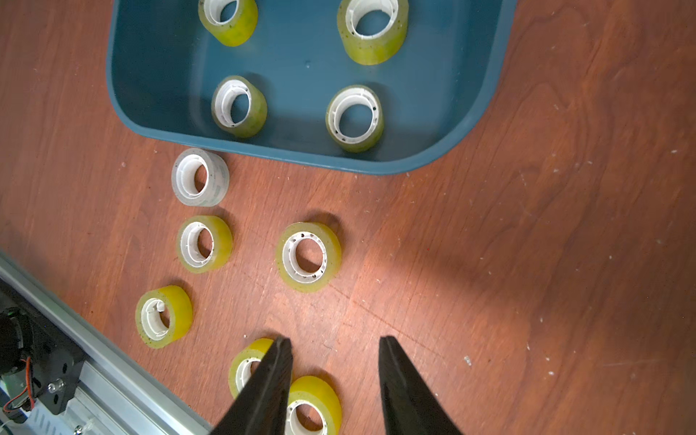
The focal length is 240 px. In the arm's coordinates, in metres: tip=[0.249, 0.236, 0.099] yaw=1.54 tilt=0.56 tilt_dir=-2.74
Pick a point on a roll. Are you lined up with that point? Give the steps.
Roll: at (170, 298)
Spot straight below the gripper: (371, 293)
Offset right in the picture ≈ -0.177 m
Offset up in the picture ≈ -0.014 m
Picture right, in the arm's axes = (cos(yaw), sin(yaw)) = (cos(1.54), sin(1.54)) = (0.031, 1.000)
Picture up, in the arm's axes = (-sin(yaw), cos(yaw)) = (-1.000, 0.031)
Move = offset right × picture right + offset up × picture up = -0.177 × (0.031, 1.000) + (-0.014) × (-1.000, 0.031) = (0.009, -0.177) m
Target = tip + move = (0.249, 0.236) + (0.009, -0.177) = (0.258, 0.059) m
Distance to move = √(0.009² + (-0.177)²) = 0.177 m
Lined up (within 0.02 m)? 0.177 ≥ 0.02, so no
